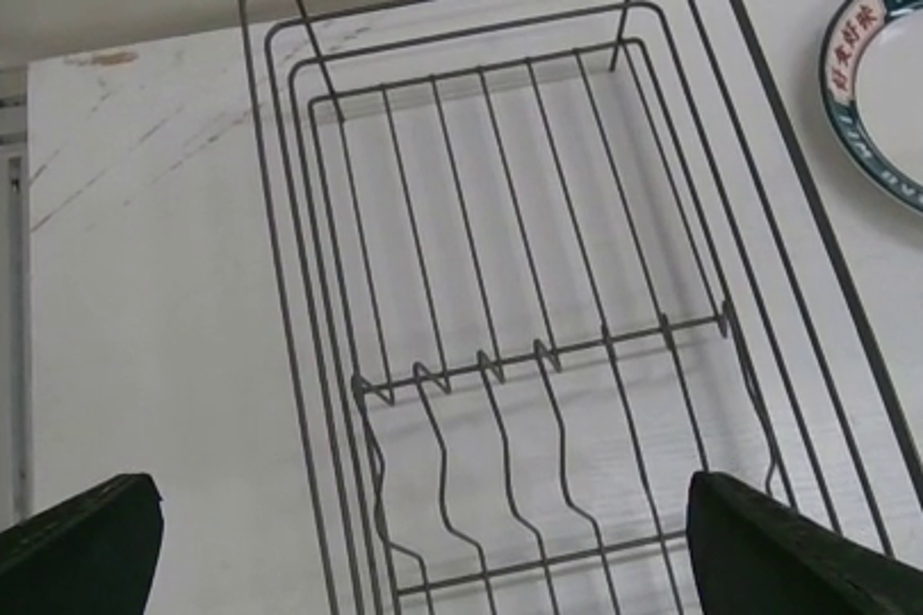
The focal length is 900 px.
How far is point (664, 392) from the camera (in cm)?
49.3
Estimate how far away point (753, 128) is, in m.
0.55
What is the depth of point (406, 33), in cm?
57.5
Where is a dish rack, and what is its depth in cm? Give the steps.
Location: (568, 292)
Opposite edges: (293, 379), (849, 277)
Apparent size = √((849 - 293)² + (379 - 277)²) = 565 px
Real size ≈ 32.4 cm
Distance from the camera = focal length · real size / apparent size = 900 · 32.4 / 565 = 51.6 cm
